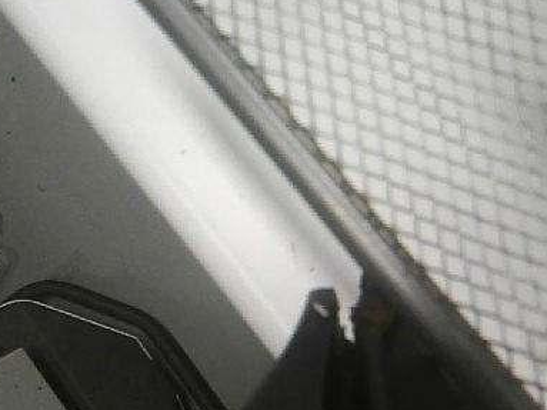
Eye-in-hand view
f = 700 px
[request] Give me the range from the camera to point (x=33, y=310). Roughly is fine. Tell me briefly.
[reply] Depth: 84 cm.
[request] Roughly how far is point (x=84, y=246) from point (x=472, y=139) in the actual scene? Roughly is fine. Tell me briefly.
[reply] About 84 cm apart.
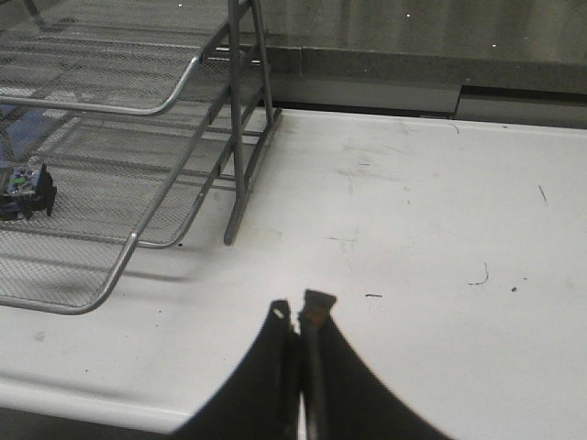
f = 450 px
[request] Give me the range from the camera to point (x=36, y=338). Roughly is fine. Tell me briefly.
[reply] Depth: 38 cm.
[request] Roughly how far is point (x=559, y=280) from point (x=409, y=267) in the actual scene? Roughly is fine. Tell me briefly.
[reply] About 14 cm apart.
